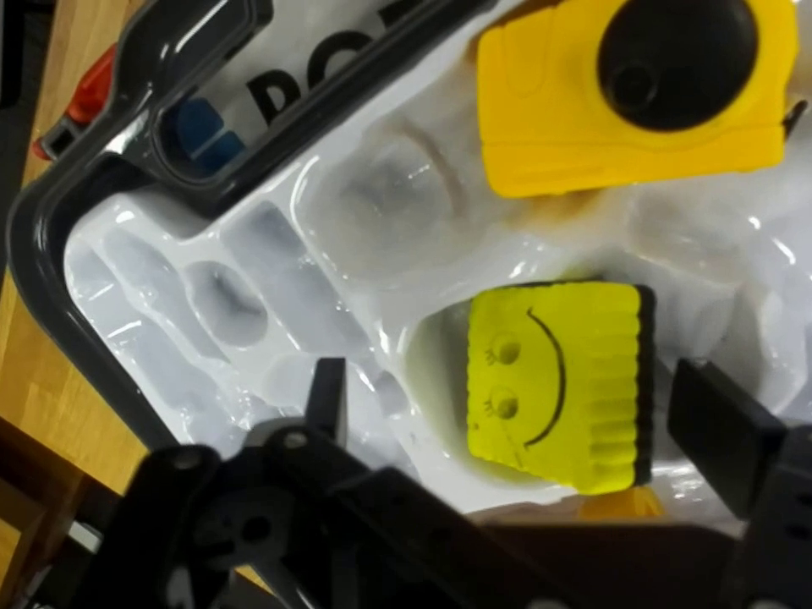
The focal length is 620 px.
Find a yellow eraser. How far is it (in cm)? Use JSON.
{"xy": [559, 335], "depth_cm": 14.4}
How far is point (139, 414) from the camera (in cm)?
22.4
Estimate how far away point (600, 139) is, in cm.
12.8
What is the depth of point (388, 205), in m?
0.16
